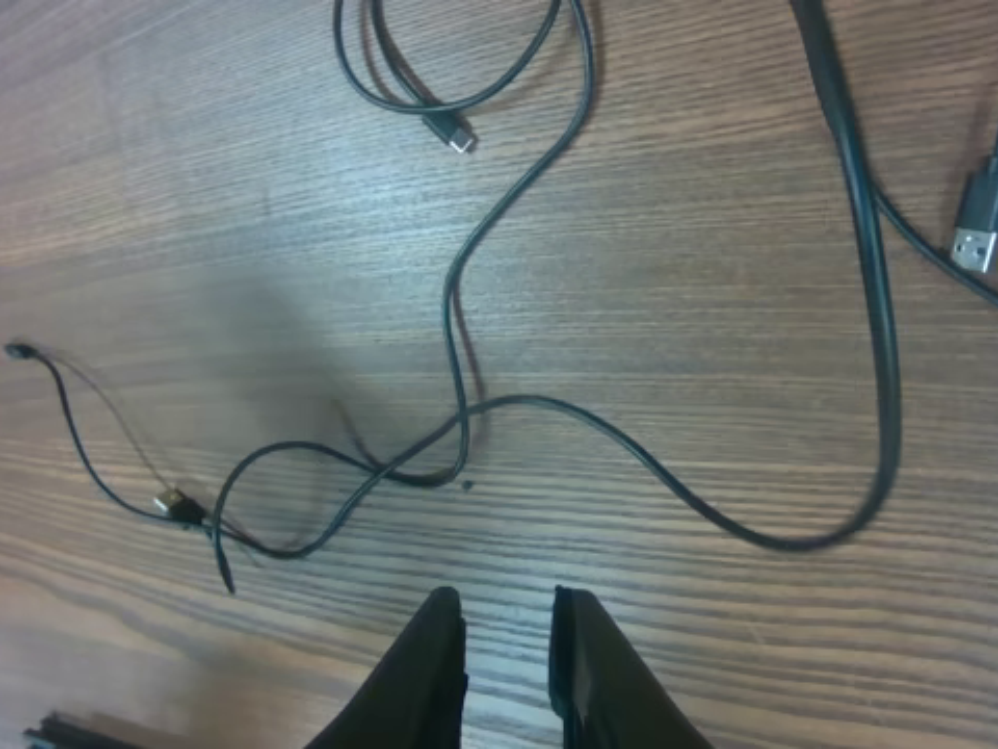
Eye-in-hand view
Along where the gripper points, the separation between its tips and the small plug near [986, 211] is 136 millimeters.
The horizontal offset in the image from the tool tip to the small plug near [986, 211] is 144 millimeters to the right.
